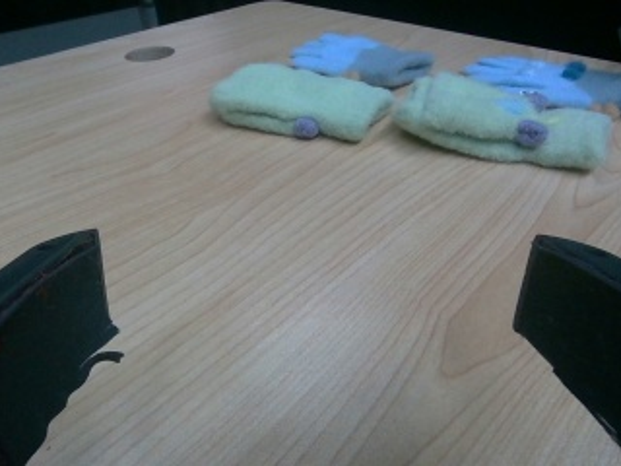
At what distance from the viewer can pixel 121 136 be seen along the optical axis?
272mm

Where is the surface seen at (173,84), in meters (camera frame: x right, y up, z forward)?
(-0.116, 0.126, 0.348)

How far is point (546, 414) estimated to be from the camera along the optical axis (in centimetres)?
13.5

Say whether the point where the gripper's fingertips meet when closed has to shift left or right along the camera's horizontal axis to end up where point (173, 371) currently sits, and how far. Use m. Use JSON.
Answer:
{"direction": "left", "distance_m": 0.046}

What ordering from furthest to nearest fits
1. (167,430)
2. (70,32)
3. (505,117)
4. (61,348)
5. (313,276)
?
(70,32) → (505,117) → (313,276) → (167,430) → (61,348)

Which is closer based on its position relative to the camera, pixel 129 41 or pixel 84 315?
pixel 84 315

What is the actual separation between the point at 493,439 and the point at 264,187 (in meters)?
0.15

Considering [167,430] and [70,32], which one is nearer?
[167,430]

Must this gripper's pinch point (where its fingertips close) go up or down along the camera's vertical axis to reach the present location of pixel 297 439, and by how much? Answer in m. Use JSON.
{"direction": "down", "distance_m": 0.054}

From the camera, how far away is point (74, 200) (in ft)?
0.71

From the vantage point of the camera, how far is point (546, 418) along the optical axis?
0.13 m

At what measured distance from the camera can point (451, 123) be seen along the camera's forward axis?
245 millimetres

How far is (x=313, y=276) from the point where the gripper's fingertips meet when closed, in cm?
6.3

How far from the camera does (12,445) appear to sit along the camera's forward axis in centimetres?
5.7

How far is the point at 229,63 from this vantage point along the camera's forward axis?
0.39 meters

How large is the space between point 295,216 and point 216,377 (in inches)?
3.65

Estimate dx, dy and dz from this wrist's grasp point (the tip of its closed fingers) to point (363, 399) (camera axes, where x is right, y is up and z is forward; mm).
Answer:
(18, -45, 22)

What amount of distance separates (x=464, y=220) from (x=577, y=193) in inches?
2.67

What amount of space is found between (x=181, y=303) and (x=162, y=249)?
36 mm

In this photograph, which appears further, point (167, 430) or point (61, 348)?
point (167, 430)

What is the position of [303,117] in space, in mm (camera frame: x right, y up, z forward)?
(-5, 73, 265)

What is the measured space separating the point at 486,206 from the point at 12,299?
0.21 meters

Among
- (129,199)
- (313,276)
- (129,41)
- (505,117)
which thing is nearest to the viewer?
(313,276)

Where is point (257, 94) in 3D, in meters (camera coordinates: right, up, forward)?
(-0.035, 0.091, 0.273)

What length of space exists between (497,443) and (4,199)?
251 millimetres

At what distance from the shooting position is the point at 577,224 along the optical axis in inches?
8.22

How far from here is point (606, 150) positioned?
9.59 inches
